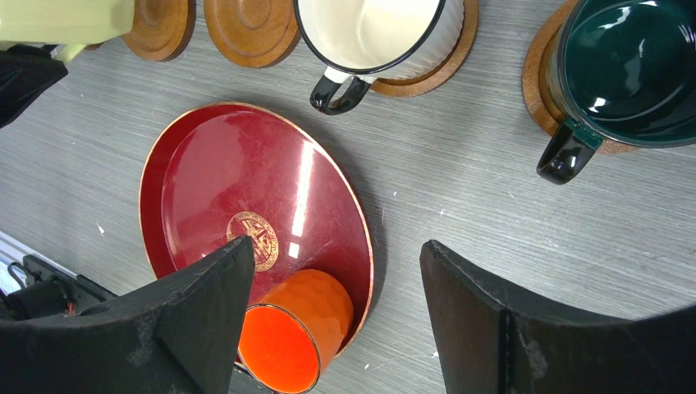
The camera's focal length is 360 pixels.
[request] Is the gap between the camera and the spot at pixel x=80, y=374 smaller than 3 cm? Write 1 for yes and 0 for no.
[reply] 0
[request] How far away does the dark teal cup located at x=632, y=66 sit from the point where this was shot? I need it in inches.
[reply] 8.9 in
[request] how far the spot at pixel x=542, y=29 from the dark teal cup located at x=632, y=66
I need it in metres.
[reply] 0.060 m
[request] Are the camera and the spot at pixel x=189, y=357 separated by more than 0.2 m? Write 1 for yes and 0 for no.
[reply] 0
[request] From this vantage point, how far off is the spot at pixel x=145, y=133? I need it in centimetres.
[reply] 43.0 cm
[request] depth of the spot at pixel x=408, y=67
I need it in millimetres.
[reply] 217 mm
